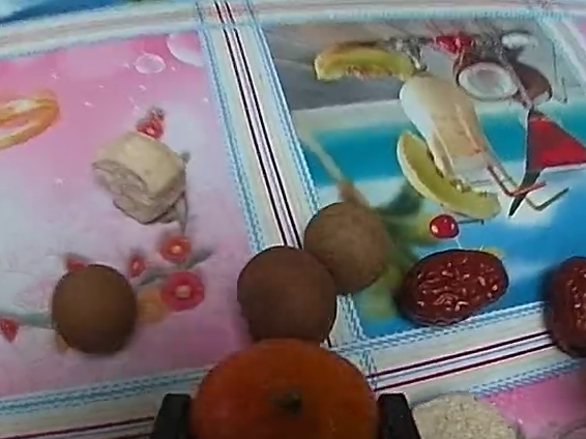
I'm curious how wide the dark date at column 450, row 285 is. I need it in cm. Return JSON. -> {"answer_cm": 1.9}
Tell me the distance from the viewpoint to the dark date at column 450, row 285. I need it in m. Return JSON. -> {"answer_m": 0.158}
